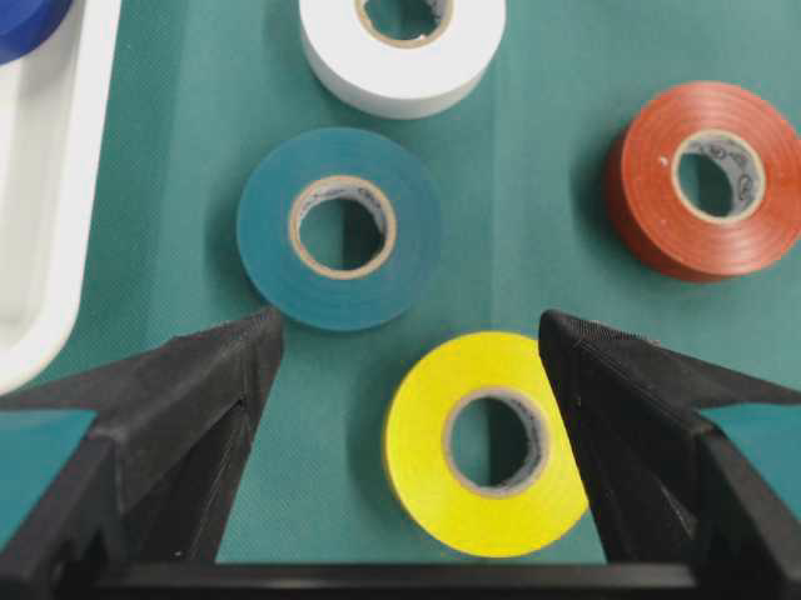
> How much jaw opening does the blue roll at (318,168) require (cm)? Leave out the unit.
6.9
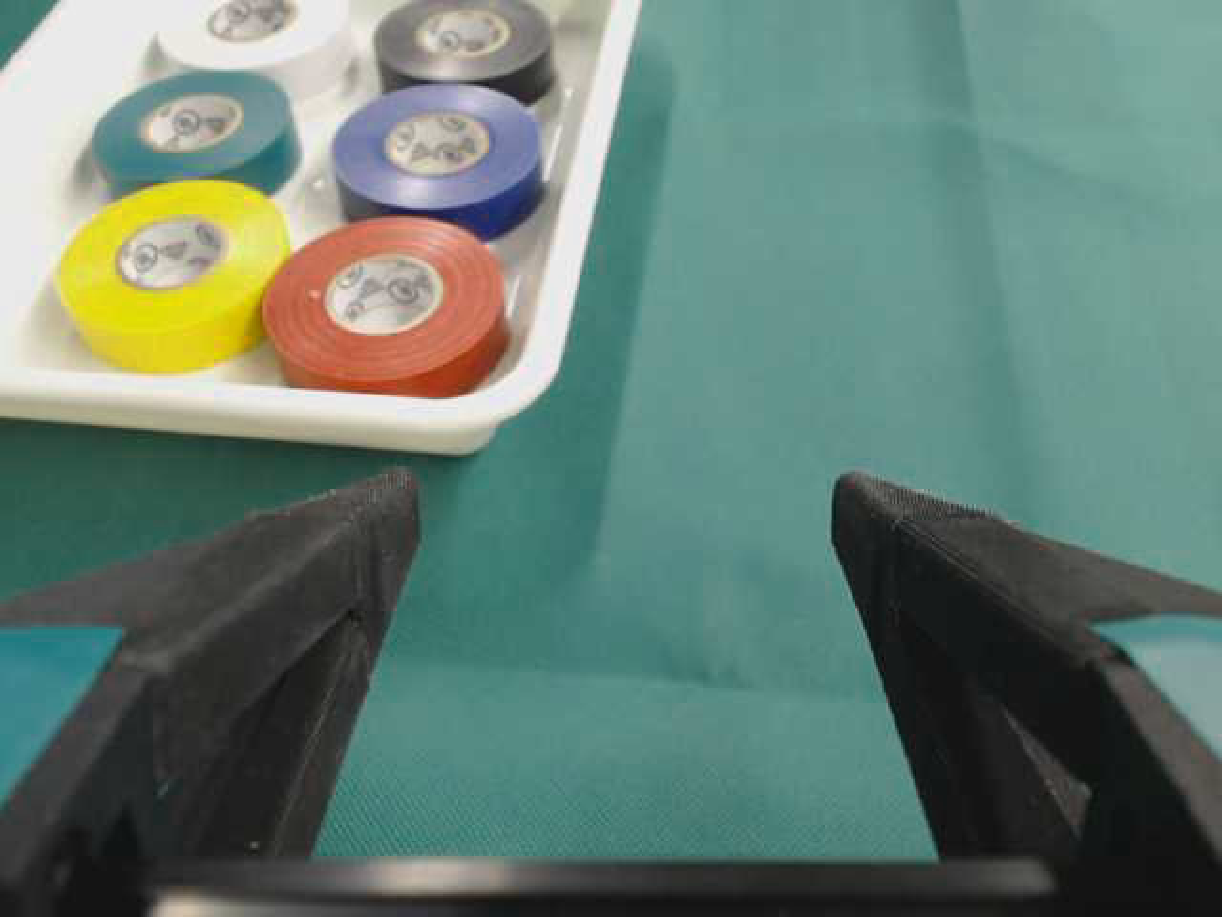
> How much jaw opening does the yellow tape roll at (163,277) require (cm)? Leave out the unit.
7.1
